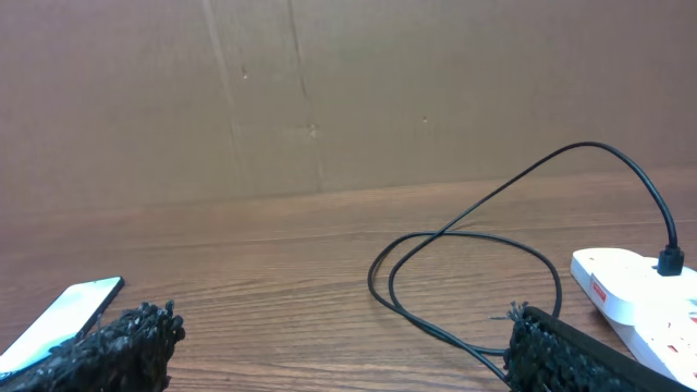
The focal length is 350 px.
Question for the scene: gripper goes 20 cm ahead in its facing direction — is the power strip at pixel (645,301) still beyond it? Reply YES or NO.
NO.
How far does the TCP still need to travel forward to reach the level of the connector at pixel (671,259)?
Along the tool axis, the connector at pixel (671,259) sits beyond the tool tip by 14.8 cm.
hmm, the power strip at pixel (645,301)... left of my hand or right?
Relative to my fingers, the power strip at pixel (645,301) is on my right.
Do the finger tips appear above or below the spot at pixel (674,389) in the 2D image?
The finger tips appear above the spot at pixel (674,389) in the 2D image.
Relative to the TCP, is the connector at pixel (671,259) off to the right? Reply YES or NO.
YES.
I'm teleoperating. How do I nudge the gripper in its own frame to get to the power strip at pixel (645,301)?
The hand-frame displacement from the fingertips to the power strip at pixel (645,301) is 21.9 cm right, 10.7 cm down and 13.1 cm forward.
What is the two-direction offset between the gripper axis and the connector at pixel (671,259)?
The in-plane displacement from the gripper axis to the connector at pixel (671,259) amounts to 24.3 cm right and 8.2 cm down.
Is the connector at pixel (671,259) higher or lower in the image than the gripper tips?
The connector at pixel (671,259) is higher in the image.
